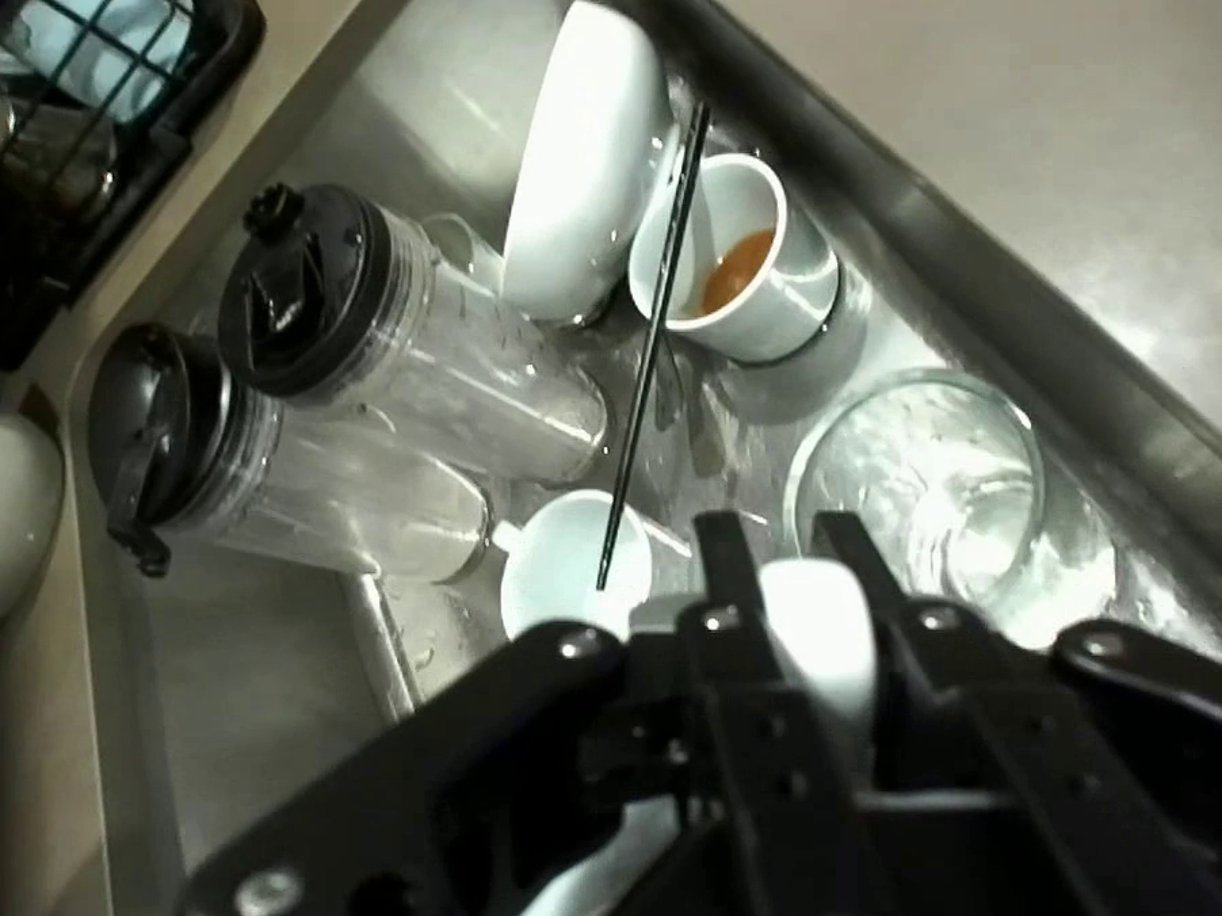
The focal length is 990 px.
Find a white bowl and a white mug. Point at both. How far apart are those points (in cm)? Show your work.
White bowl: at (600, 140), depth: about 46.1 cm
White mug: at (756, 329), depth: about 46.3 cm
Gap in the image plane: about 11.4 cm
Depth gap = 46.3 - 46.1 = 0.2 cm
Straight-line distance = sqrt(gap in the image plane^2 + depth gap^2) = sqrt(11.4^2 + 0.2^2) = 11.4 cm
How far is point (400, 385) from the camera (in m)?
0.428
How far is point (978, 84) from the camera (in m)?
0.261
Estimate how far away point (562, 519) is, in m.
0.476
